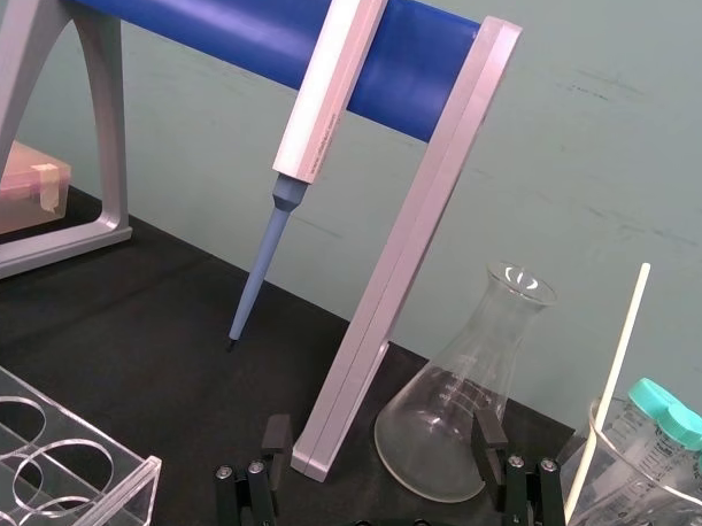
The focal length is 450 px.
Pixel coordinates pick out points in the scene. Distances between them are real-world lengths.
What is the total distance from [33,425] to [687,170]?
2.319 feet

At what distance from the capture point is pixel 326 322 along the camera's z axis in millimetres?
437

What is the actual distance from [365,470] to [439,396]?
0.074 metres

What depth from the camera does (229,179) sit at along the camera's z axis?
2.488 ft

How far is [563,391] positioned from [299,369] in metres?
0.514

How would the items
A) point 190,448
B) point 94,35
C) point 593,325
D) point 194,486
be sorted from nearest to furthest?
1. point 194,486
2. point 190,448
3. point 94,35
4. point 593,325

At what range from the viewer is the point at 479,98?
0.233m

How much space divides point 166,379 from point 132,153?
2.062ft

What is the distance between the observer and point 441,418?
0.884 feet

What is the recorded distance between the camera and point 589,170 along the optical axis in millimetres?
595

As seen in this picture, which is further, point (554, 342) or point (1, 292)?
point (554, 342)

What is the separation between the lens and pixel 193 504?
0.239m

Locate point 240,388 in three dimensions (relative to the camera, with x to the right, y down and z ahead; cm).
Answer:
(-7.9, 9.1, 32.5)

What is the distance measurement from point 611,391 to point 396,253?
0.166 m

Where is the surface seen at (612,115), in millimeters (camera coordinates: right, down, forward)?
(332, -187, 569)

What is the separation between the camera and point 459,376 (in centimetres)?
26.7

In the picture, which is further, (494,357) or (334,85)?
(494,357)

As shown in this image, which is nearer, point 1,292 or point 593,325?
point 1,292

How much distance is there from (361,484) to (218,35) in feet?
0.944

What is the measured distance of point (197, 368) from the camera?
1.077 ft

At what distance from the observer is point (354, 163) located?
0.685m

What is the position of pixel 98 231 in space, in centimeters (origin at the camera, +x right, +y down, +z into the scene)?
(-23.4, -2.9, 42.0)

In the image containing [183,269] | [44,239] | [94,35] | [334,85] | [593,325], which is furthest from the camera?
[593,325]
